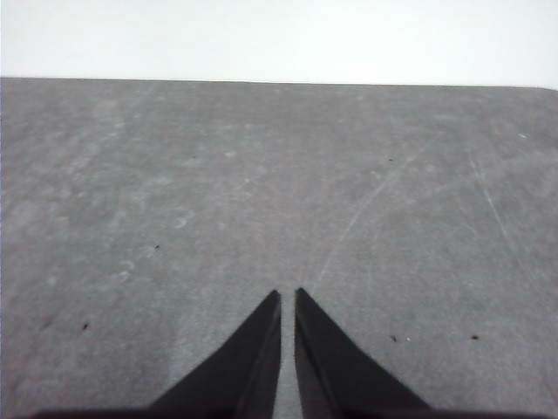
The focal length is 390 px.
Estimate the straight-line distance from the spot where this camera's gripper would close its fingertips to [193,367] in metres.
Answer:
0.138

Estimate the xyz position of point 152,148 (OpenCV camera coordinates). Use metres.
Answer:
(-0.158, -0.070, 0.465)

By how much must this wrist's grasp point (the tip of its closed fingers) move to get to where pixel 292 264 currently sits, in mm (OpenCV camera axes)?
(4, 14, 186)

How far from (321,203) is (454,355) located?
0.180 metres

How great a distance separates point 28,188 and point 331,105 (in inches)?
16.37

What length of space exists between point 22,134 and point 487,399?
0.547 m

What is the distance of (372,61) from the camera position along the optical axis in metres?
0.670

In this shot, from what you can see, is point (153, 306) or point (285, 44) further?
point (285, 44)

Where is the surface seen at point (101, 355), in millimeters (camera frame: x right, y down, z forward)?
(-110, 88, 236)

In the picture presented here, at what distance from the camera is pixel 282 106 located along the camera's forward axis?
59.4 centimetres

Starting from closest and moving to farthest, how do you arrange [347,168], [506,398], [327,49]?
[506,398] < [347,168] < [327,49]

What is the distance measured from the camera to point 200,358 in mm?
238

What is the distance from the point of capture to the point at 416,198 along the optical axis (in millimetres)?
393

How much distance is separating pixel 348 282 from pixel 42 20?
649 millimetres

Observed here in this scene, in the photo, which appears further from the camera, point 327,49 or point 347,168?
point 327,49

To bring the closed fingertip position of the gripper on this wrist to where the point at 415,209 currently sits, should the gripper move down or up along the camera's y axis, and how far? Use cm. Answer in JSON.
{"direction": "up", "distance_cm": 2.8}

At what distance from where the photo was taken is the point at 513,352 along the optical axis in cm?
24.9

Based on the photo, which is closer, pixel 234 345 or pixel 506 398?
pixel 234 345

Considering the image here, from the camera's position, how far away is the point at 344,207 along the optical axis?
1.237 feet

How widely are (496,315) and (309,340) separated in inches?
9.28

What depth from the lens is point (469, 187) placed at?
415 millimetres

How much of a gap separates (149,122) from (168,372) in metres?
0.384

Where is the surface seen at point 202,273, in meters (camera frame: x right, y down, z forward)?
(-0.063, 0.049, 0.296)

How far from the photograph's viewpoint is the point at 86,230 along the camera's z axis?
0.333 meters

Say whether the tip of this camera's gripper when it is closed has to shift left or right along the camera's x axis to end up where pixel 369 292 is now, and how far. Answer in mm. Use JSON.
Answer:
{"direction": "right", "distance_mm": 59}

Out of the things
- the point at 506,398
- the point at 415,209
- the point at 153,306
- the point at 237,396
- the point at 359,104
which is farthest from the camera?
the point at 359,104

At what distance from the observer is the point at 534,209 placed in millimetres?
385
